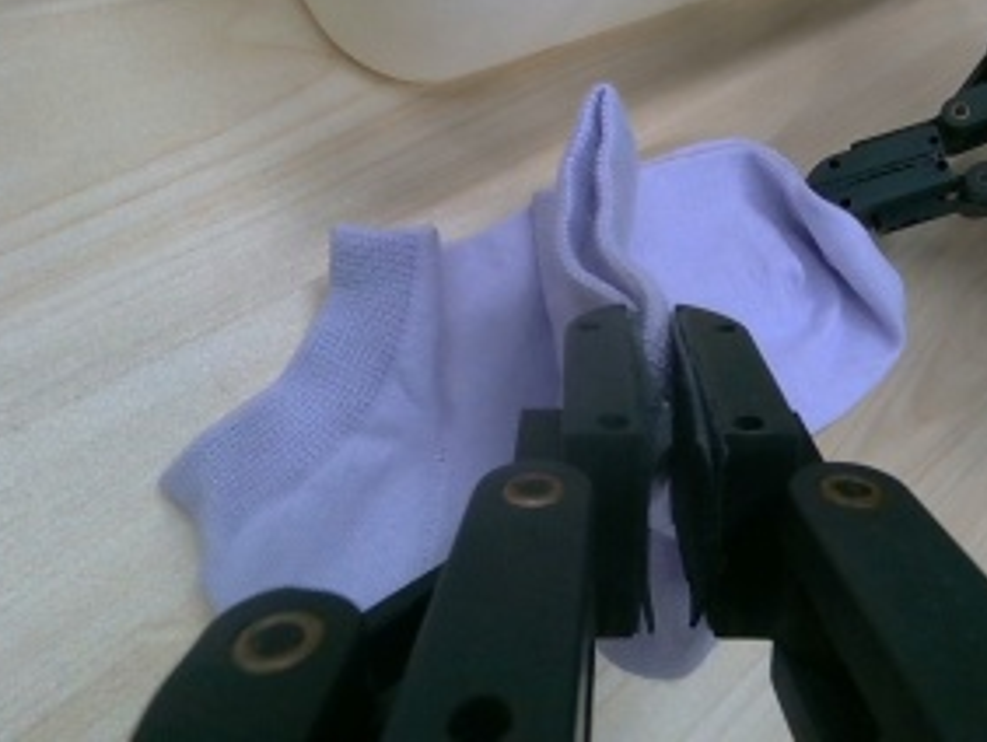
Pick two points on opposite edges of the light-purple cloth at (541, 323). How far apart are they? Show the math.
Actual size ≈ 17.0 cm
Edges: (169, 470), (833, 209)
Apparent size = √((833 − 169)² + (470 − 209)²) = 713 px
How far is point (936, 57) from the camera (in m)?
0.309
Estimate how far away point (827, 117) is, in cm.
26.3
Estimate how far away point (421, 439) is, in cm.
15.4
